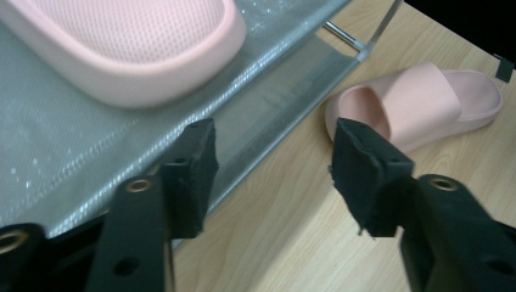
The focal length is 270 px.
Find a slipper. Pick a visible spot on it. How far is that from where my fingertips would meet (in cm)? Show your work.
Where the fingertips would meet: at (269, 134), depth ≈ 10.8 cm
Slipper: at (425, 104), depth ≈ 28.5 cm
Forward = object depth - fingertip depth = 28.5 - 10.8 = 17.7 cm
Right of the fingertips ≈ 17.7 cm
Down from the fingertips ≈ -4.1 cm
Straight-line distance = √(forward² + right² + down²) = √(17.7² + 17.7² + (-4.1)²) = 25.4 cm
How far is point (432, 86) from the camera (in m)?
0.29
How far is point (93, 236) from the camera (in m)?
0.07
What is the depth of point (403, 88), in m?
0.30
